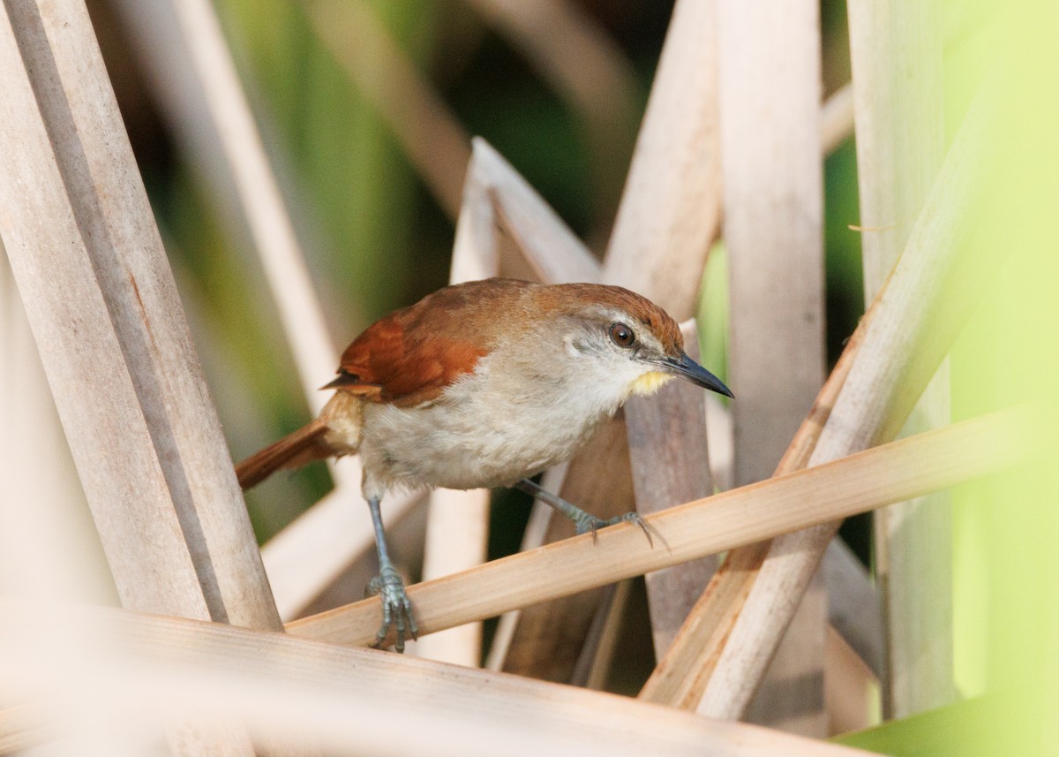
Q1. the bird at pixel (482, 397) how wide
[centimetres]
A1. 5.3cm

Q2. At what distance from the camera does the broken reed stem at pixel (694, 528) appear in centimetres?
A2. 22.2cm

